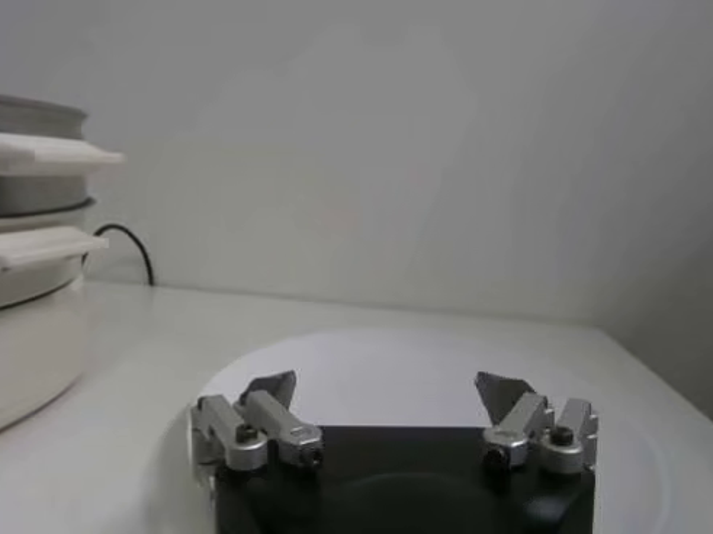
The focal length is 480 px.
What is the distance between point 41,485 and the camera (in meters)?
0.285

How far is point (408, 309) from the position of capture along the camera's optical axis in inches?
26.45

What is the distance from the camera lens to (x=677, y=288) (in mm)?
645

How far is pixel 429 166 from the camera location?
62.6cm

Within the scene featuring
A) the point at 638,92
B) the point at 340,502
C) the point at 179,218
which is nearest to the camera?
the point at 340,502

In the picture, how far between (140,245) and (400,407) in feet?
1.554

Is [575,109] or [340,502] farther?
[575,109]

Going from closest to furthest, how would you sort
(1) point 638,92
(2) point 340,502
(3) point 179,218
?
(2) point 340,502 < (1) point 638,92 < (3) point 179,218

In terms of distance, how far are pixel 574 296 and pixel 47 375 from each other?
614 millimetres

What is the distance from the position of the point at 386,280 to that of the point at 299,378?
27.4cm

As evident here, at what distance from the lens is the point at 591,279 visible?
64.9 centimetres

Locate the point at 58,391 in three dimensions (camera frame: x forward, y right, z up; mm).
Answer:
(369, -230, -96)

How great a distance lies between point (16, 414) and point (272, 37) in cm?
49.8

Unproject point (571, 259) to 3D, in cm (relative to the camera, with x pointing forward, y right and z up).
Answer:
(64.3, 29.4, 1.1)

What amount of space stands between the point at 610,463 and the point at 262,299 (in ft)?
1.560

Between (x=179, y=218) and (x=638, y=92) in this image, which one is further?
(x=179, y=218)

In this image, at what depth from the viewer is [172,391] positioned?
405 mm

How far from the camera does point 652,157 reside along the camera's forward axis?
60.5 cm

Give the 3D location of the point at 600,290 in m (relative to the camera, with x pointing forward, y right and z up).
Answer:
(0.652, 0.339, -0.033)

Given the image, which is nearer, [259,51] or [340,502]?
[340,502]

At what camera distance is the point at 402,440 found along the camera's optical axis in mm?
159

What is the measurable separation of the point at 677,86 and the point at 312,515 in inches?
26.87

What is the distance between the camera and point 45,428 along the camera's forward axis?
0.340 metres
